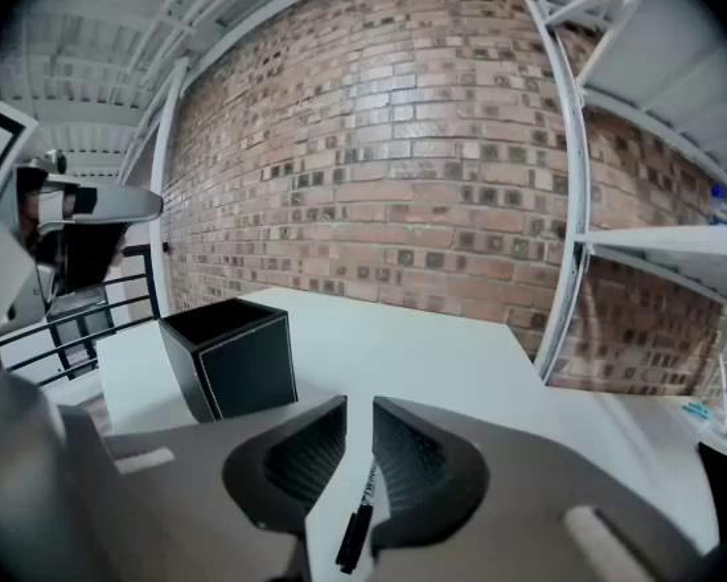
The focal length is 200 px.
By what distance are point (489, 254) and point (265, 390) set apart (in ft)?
1.787

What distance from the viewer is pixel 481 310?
19.42 inches

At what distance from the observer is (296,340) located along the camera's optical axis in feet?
1.214

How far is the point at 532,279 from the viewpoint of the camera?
0.427 meters

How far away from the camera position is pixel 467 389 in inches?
9.79

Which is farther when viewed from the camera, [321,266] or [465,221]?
[321,266]

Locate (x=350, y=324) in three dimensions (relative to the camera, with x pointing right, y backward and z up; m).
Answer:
(-0.029, -0.452, -0.078)

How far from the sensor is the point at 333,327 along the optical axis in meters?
0.436

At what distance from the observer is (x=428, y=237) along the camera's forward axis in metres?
0.514

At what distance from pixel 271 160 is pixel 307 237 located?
1.210 ft

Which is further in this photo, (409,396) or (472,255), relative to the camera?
(472,255)

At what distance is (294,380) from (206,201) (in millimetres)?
1212

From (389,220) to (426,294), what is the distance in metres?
0.234

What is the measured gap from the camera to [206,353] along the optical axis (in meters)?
0.103

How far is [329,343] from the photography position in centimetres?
37.0

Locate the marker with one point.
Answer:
(357, 520)

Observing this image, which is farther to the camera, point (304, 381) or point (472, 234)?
point (472, 234)

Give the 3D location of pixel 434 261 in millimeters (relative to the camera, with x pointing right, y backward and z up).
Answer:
(191, -520, 81)
